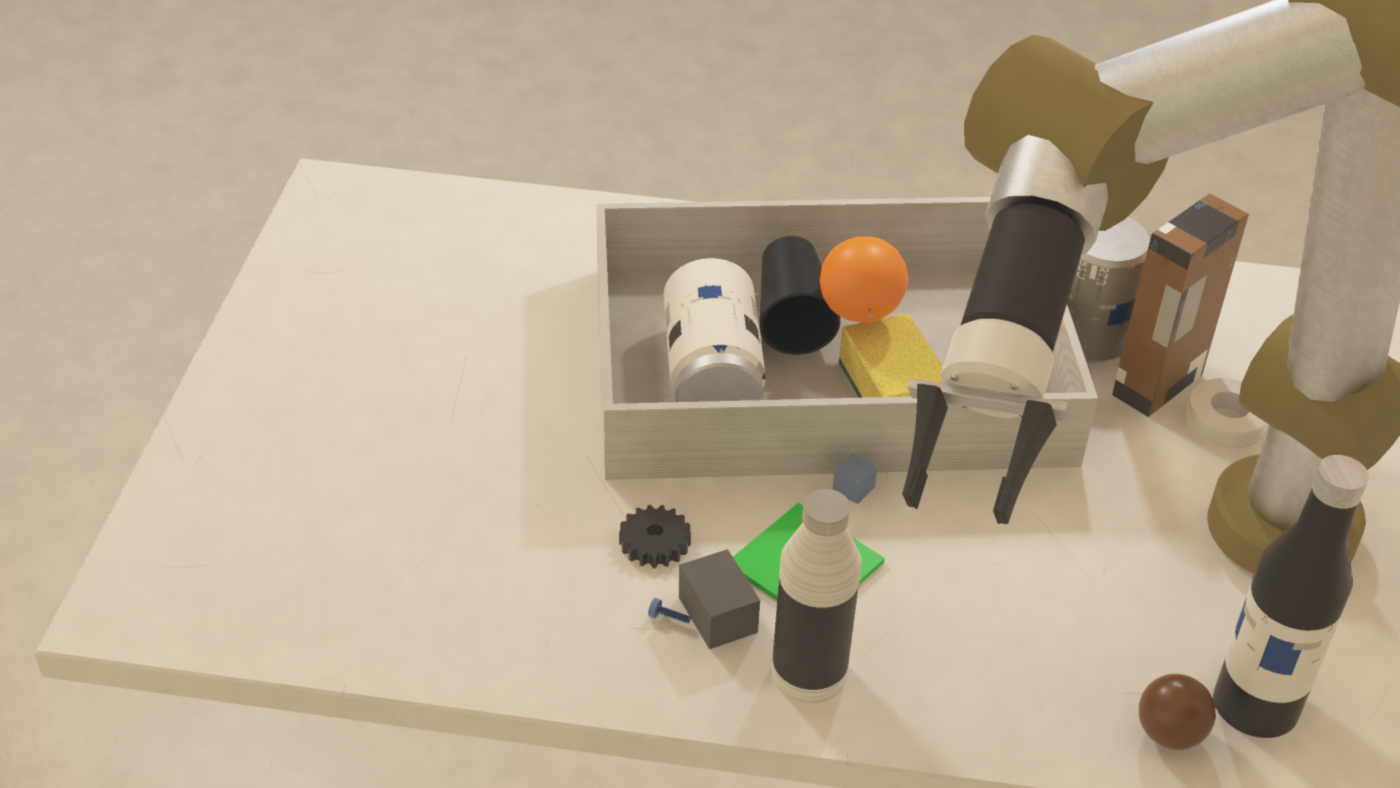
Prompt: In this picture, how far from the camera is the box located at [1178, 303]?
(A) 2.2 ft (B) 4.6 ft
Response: (B)

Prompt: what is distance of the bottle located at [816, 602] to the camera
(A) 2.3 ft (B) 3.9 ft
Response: (B)

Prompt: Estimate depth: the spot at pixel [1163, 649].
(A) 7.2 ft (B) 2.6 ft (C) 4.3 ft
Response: (C)

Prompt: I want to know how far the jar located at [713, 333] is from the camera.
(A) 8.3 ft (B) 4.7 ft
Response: (B)

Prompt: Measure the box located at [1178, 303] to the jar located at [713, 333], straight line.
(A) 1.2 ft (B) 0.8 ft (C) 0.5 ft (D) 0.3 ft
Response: (A)

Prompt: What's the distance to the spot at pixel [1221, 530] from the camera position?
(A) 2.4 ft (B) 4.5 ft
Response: (B)

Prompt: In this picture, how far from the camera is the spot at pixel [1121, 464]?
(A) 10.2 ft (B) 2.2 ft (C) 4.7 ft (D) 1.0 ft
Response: (C)

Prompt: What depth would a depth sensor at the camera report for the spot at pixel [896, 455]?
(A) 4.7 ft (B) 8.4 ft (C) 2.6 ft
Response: (A)

